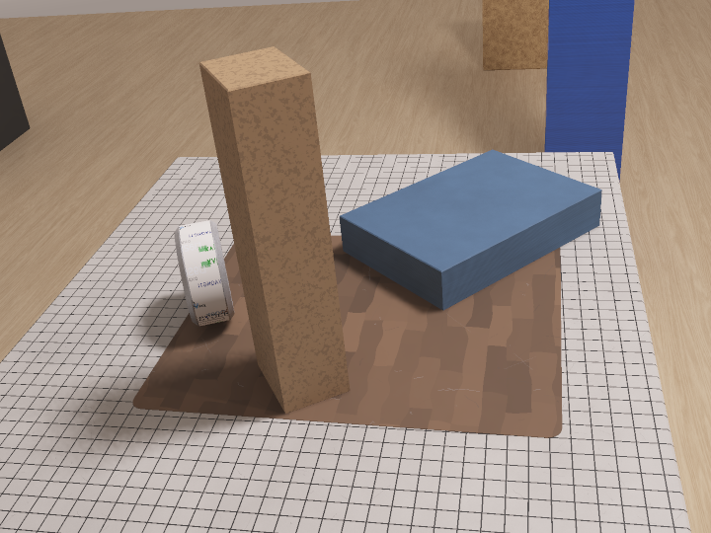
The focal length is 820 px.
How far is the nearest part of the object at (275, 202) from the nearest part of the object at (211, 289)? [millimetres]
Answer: 44
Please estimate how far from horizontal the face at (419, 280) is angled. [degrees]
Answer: 90
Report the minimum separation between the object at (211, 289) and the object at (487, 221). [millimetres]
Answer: 114
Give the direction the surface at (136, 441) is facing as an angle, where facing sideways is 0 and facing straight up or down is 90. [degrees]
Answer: 90
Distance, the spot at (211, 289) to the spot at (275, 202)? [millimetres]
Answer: 164
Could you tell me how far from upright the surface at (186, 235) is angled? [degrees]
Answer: 81
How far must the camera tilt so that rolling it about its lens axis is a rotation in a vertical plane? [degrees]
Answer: 31
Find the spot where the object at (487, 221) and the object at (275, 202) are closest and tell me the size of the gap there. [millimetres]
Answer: 103
